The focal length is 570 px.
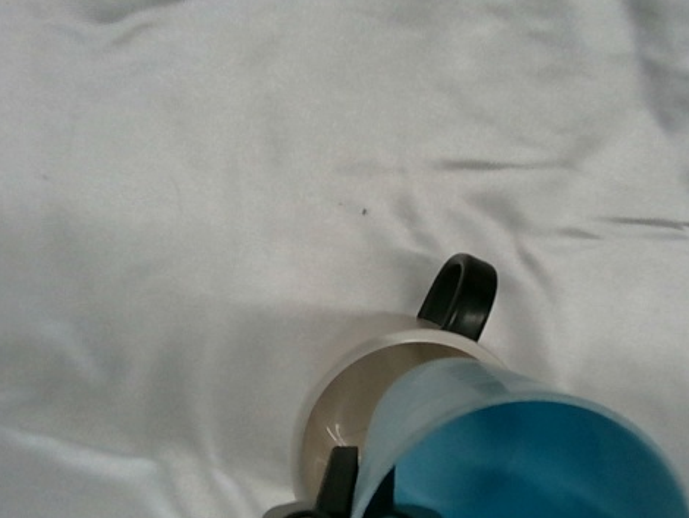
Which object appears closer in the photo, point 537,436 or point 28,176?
point 537,436

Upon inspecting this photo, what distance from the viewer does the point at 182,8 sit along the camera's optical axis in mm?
287

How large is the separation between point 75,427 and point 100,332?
50mm

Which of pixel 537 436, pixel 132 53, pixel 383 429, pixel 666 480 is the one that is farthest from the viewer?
pixel 132 53

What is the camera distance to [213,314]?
0.955 feet

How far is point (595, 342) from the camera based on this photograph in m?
0.293

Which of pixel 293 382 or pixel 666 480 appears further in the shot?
pixel 293 382

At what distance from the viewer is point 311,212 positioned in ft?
0.951

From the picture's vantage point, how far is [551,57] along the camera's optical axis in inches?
11.37

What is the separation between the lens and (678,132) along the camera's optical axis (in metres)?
0.290

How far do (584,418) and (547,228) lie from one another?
14.5cm

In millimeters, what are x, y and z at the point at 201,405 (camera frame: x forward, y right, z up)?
(292, -72, -75)

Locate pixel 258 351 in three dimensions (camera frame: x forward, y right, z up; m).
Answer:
(0.292, -0.043, -0.047)

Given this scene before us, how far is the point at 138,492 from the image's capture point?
29.3cm

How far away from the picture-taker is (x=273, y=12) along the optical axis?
0.287 meters

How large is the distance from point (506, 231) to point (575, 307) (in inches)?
2.19

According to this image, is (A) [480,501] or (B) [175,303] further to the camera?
(B) [175,303]

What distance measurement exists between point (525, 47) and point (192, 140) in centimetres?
17.4

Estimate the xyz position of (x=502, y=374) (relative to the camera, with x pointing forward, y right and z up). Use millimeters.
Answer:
(181, 52, -38)

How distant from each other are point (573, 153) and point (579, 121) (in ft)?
0.056

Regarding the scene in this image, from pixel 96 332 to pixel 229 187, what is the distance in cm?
9.7

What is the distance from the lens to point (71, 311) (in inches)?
11.44

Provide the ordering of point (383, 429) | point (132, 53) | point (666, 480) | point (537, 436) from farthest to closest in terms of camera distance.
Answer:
point (132, 53)
point (537, 436)
point (383, 429)
point (666, 480)
